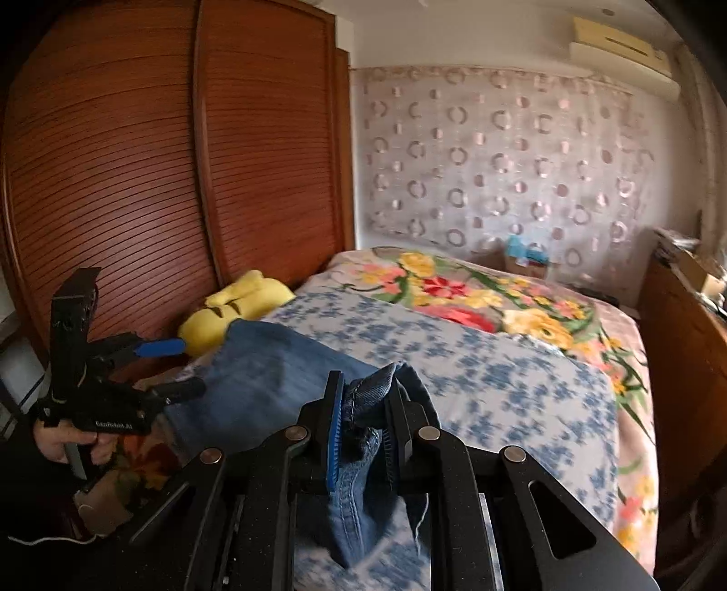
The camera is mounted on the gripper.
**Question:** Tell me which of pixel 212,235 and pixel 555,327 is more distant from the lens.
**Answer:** Pixel 555,327.

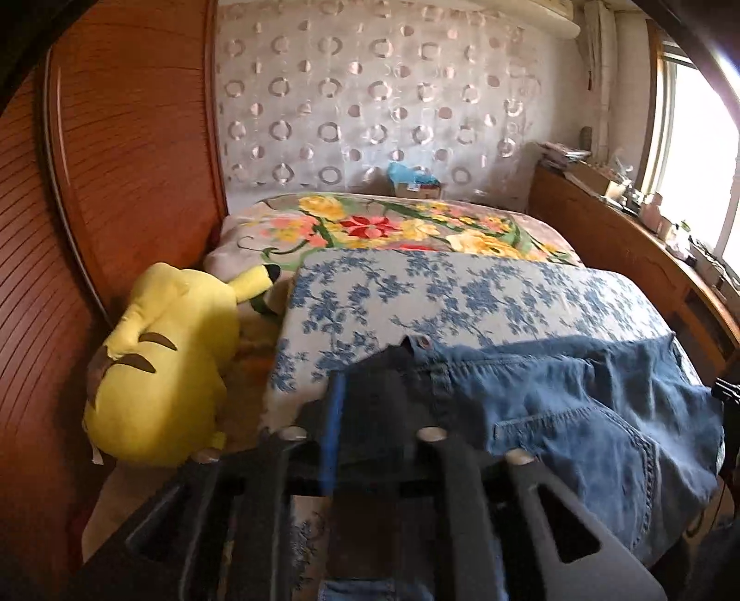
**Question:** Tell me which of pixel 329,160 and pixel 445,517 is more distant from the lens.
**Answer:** Pixel 329,160.

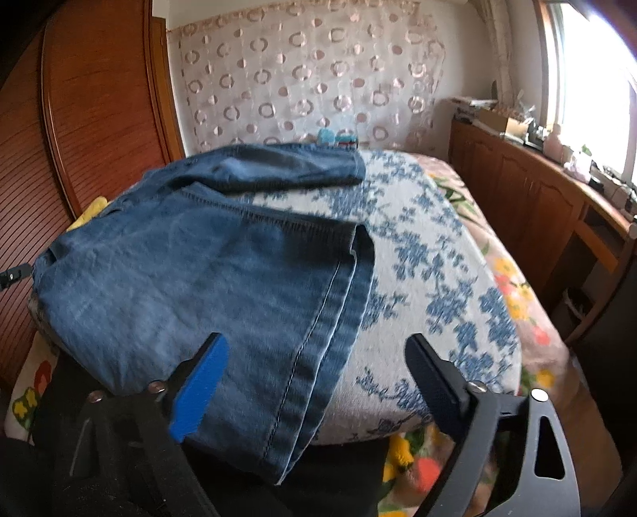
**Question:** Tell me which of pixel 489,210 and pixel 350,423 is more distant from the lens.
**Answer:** Pixel 489,210.

